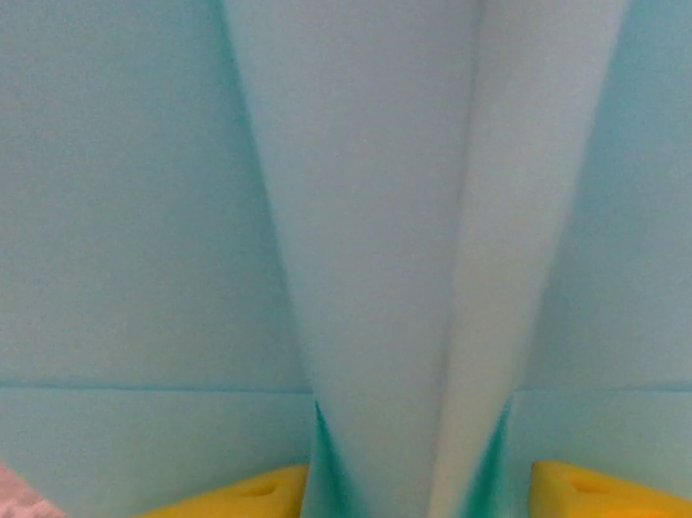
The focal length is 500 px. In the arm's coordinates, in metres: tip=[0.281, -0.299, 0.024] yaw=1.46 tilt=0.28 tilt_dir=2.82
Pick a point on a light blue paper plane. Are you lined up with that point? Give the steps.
Light blue paper plane: at (384, 225)
Going straight down, the gripper lands at: (421, 488)
Error right in the image ≈ -0.005 m
Error up in the image ≈ 0.049 m
Image right, in the arm's axes = (cos(yaw), sin(yaw)) = (cos(1.46), sin(1.46)) = (0.111, 0.994)
Image up, in the arm's axes = (-sin(yaw), cos(yaw)) = (-0.994, 0.111)
Move = error right × image right + error up × image up = -0.005 × (0.111, 0.994) + 0.049 × (-0.994, 0.111) = (-0.049, 0.000) m
Target = tip + move = (0.281, -0.299) + (-0.049, 0.000) = (0.232, -0.299) m
Length of the move = √((-0.049)² + 0.000²) = 0.049 m
Lined up (within 0.02 m)? 0.049 ≥ 0.02, so no
